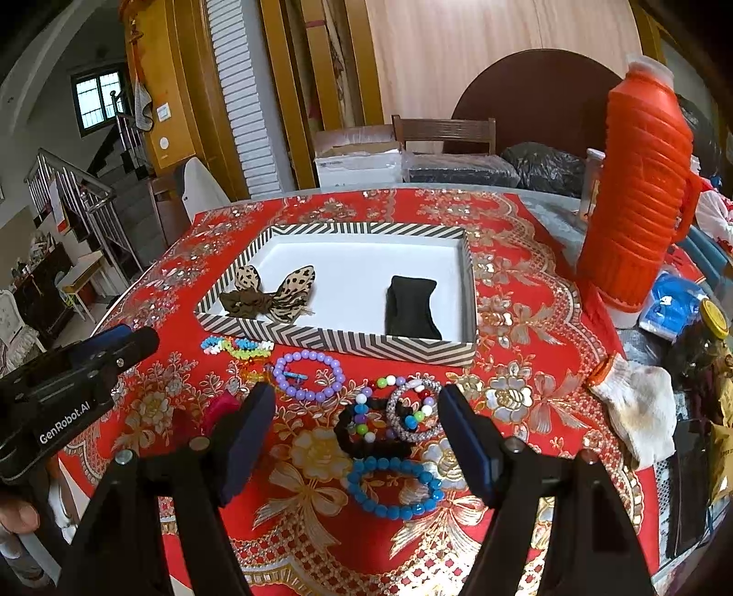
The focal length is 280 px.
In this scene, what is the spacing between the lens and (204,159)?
3.424 ft

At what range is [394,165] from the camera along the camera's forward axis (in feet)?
2.321

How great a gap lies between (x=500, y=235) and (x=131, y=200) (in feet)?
11.701

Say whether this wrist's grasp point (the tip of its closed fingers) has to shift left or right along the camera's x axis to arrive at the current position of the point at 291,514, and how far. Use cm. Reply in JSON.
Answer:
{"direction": "left", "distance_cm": 5.0}

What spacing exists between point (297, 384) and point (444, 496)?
0.170 m

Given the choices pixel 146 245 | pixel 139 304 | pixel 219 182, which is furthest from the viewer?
pixel 146 245

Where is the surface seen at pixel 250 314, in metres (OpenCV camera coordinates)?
(-0.124, 0.002, 0.322)

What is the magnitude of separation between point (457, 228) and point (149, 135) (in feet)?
5.138

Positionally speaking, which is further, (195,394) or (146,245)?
(146,245)

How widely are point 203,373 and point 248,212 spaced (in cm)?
51.6

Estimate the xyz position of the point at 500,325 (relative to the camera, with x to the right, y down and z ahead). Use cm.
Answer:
(16.5, 1.3, 28.6)

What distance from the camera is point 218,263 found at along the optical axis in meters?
0.485

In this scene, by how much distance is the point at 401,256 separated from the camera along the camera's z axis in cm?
40.6

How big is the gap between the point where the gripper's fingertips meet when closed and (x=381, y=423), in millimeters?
110

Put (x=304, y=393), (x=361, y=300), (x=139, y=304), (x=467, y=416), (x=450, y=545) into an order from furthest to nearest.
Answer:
(x=139, y=304) → (x=361, y=300) → (x=304, y=393) → (x=450, y=545) → (x=467, y=416)

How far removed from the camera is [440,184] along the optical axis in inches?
25.57

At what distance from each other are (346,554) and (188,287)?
469mm

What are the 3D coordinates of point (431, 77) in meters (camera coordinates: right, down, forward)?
(0.329, -0.995, 0.840)

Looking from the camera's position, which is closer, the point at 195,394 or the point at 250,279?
the point at 195,394

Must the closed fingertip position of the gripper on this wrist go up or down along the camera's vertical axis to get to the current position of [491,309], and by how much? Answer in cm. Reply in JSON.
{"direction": "up", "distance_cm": 4.1}

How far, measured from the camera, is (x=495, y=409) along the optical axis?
0.712 feet

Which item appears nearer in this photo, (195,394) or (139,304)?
(195,394)

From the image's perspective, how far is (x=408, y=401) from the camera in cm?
24.0

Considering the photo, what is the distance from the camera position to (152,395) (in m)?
0.271

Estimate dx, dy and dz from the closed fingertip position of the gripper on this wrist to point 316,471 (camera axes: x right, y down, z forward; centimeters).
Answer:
(-3.2, 9.1, 7.2)

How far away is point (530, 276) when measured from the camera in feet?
1.104

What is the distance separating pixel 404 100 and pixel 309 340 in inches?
46.73
